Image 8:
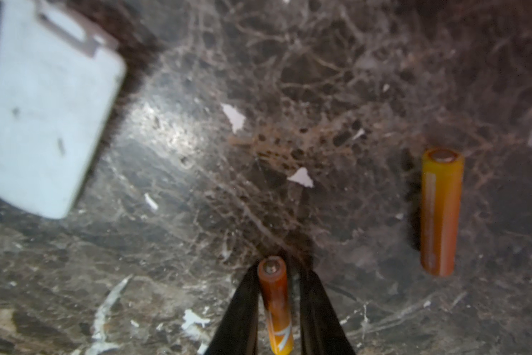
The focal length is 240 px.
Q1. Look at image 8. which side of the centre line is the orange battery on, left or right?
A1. Right.

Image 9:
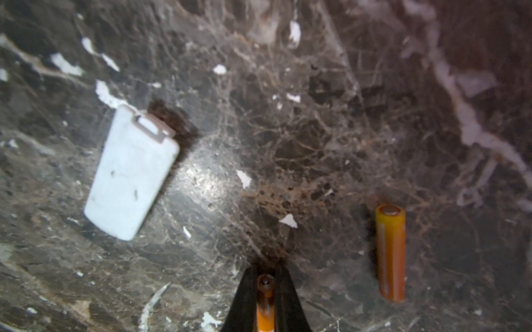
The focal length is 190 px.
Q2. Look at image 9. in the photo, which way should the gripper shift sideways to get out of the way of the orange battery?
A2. Left.

